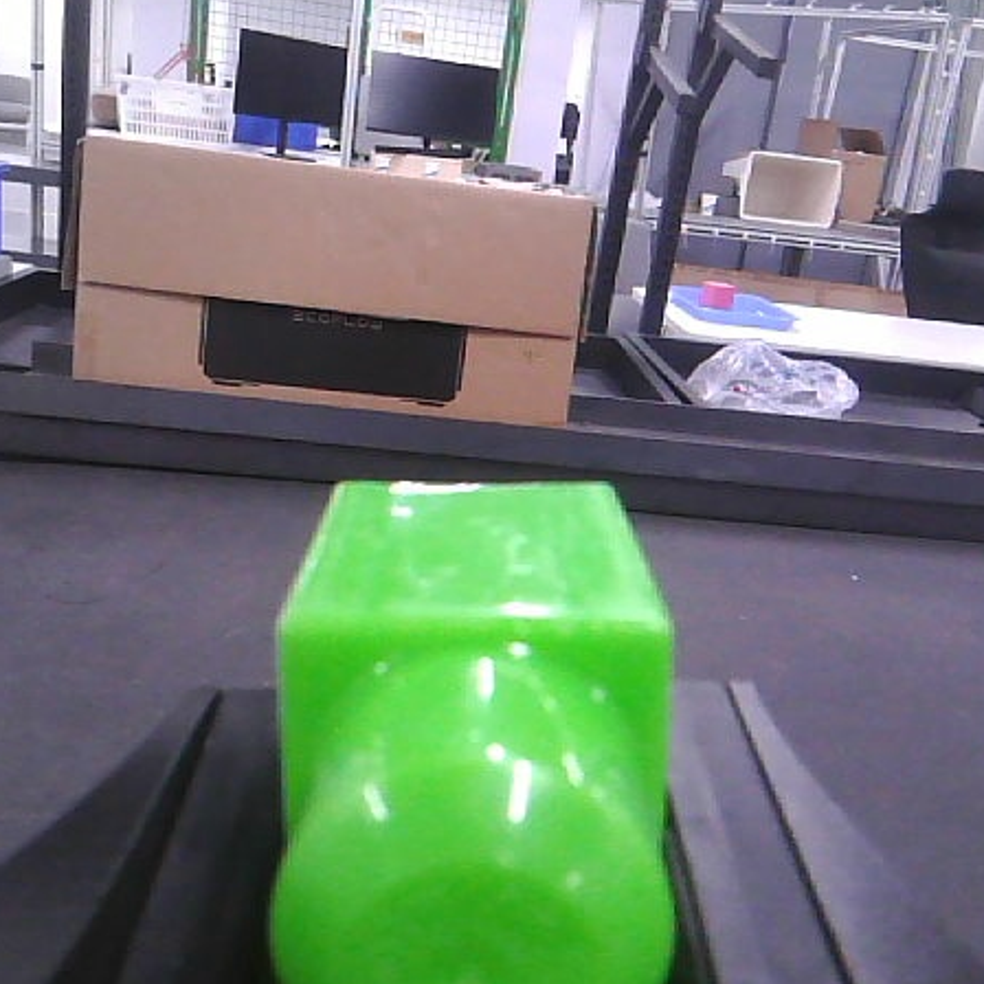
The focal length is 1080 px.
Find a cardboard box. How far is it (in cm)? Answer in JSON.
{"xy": [242, 275], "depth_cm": 95.1}
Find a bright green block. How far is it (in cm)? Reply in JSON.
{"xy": [475, 640], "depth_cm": 8.8}
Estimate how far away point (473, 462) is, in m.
0.998
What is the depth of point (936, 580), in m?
0.957
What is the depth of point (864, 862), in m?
0.087
